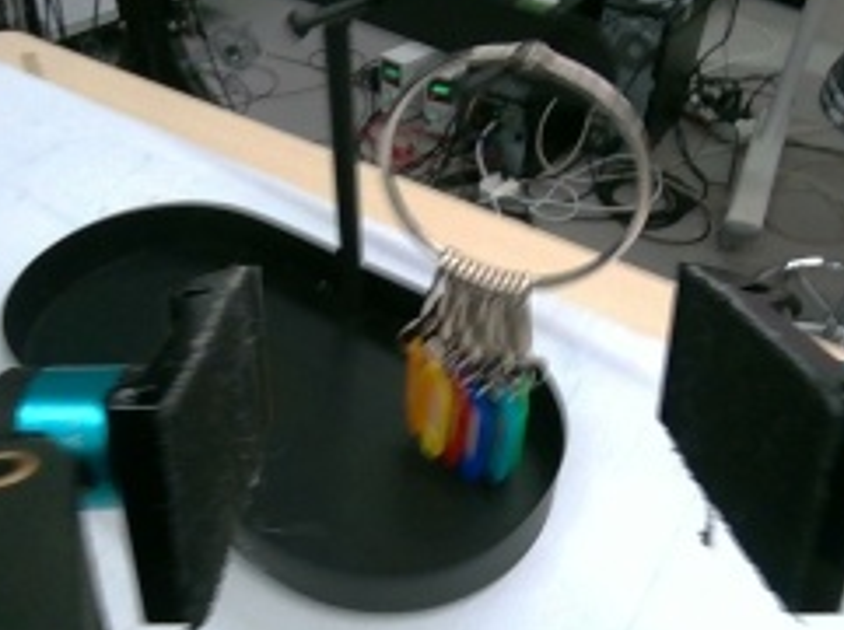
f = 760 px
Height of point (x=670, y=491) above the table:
0.000 meters
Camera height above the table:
0.275 meters
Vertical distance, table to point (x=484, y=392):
0.057 meters
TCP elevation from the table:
0.191 meters
